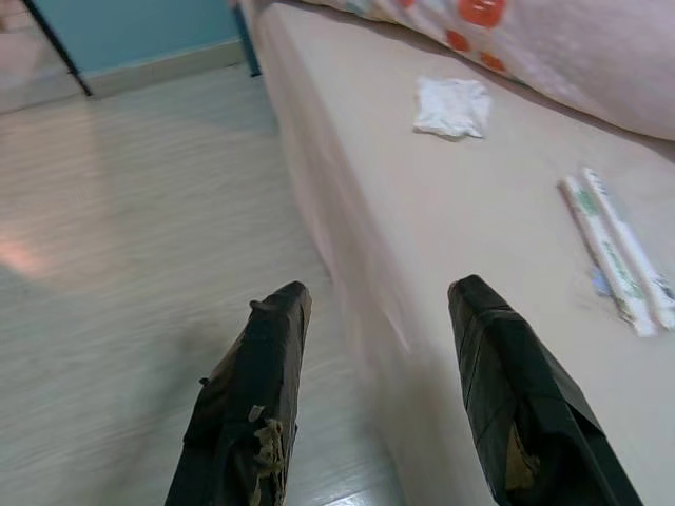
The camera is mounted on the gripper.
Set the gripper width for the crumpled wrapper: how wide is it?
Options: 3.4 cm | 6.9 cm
6.9 cm
